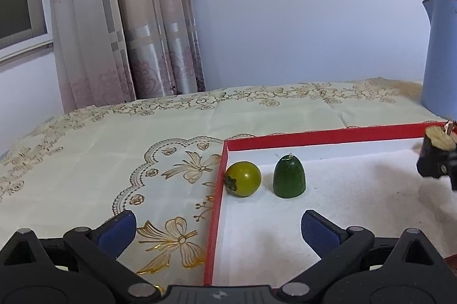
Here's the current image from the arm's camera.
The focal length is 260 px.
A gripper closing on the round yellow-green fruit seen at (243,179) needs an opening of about 0.036 metres.
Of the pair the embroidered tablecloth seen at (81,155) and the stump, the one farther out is the embroidered tablecloth.
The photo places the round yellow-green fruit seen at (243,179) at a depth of 0.245 metres.
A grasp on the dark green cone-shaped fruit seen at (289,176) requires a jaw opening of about 0.030 metres.
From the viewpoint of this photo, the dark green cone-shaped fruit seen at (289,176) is 0.236 metres away.
